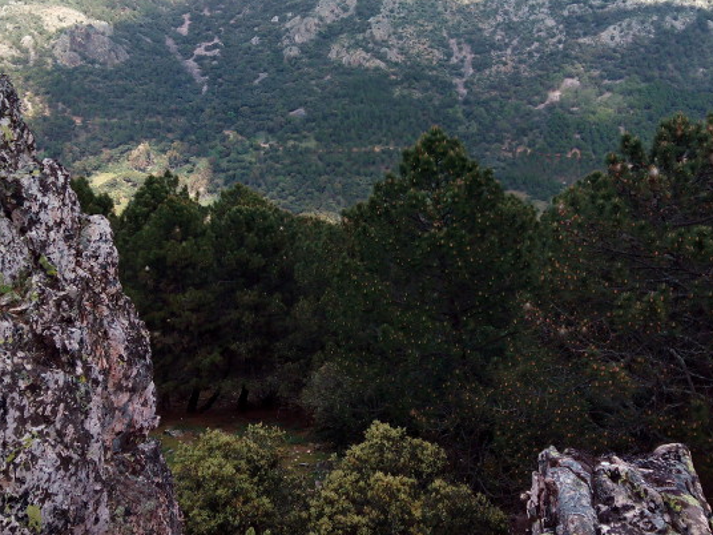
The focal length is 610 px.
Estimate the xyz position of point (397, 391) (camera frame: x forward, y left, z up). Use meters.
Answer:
(18.50, -1.24, -3.72)

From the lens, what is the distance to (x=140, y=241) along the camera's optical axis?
87.0 feet

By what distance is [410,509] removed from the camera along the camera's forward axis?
12312 mm

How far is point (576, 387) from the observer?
48.1ft

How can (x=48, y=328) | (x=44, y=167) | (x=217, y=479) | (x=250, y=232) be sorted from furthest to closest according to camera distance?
1. (x=250, y=232)
2. (x=217, y=479)
3. (x=44, y=167)
4. (x=48, y=328)

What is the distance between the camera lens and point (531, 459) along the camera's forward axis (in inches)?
582

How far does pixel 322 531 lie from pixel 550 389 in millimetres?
6336

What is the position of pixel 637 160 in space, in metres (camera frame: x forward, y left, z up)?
(15.87, -7.59, 2.88)

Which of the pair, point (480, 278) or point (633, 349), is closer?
point (633, 349)

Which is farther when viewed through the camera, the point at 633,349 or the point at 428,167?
the point at 428,167

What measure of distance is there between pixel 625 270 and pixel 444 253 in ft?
16.1

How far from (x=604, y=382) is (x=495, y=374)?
3125 mm

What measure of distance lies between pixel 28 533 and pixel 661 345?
537 inches

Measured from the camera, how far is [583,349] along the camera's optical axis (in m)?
15.0

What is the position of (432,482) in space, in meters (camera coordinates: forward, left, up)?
(13.08, -1.64, -4.52)

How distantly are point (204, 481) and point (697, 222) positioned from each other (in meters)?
13.3

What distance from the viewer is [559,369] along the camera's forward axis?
15231 mm

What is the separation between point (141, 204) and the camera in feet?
98.0

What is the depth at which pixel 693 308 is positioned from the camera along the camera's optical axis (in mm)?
14325

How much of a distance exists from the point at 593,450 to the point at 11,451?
11.7 m

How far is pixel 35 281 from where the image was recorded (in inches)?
257

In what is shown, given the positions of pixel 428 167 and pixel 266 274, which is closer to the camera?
pixel 428 167

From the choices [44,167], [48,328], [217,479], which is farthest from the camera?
[217,479]
